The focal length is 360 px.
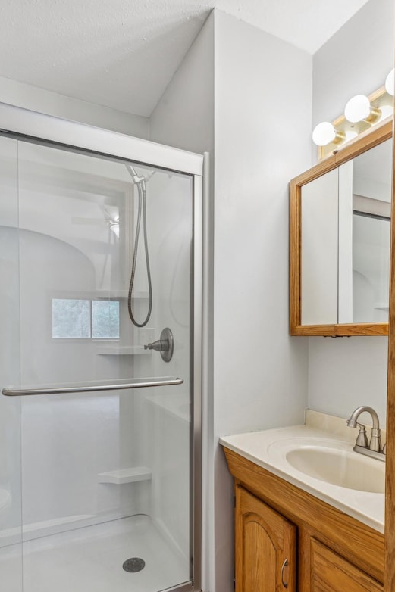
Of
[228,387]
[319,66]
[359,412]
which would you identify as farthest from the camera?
[319,66]

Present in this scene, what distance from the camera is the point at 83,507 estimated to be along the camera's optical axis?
1.59 metres

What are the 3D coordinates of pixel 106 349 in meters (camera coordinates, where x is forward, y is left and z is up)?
(1.47, 0.38, -0.22)

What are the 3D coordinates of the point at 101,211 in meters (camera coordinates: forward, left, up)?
(1.50, 0.40, 0.34)

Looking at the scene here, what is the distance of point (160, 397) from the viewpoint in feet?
5.14

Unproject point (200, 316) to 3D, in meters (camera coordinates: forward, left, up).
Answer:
(1.53, -0.01, -0.09)

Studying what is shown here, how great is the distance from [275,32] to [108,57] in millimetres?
811

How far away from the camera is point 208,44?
162cm

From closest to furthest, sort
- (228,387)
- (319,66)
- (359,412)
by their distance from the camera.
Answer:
(359,412) < (228,387) < (319,66)

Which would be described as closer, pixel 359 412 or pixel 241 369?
pixel 359 412

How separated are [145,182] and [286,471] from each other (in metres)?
1.21

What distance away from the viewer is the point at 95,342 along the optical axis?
57.4 inches

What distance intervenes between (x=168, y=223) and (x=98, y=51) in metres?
0.98

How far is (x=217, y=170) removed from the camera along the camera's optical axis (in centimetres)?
153

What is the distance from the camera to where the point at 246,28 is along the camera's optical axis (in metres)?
1.65

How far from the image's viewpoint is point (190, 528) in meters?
1.46

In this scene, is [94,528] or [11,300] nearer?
[11,300]

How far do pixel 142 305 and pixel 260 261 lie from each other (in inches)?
21.8

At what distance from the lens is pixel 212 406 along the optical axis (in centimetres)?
146

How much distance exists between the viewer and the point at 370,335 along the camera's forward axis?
1.34 meters

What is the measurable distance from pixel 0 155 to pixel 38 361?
74 cm

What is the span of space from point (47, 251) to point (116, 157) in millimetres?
458

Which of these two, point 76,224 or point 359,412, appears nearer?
point 359,412
